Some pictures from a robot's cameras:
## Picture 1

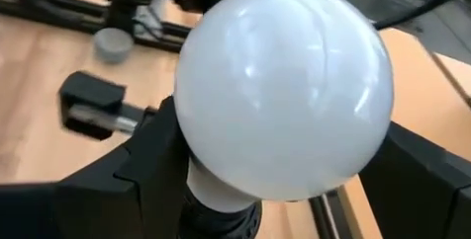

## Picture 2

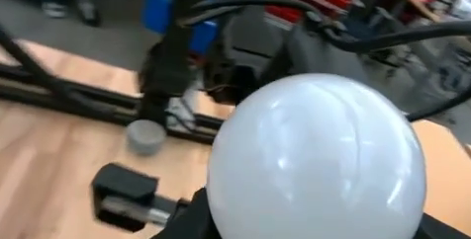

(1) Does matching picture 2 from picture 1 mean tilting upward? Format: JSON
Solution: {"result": "yes"}
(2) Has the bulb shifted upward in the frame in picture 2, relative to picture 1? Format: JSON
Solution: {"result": "no"}
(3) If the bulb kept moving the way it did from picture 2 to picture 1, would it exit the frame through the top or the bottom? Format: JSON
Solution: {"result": "the top"}
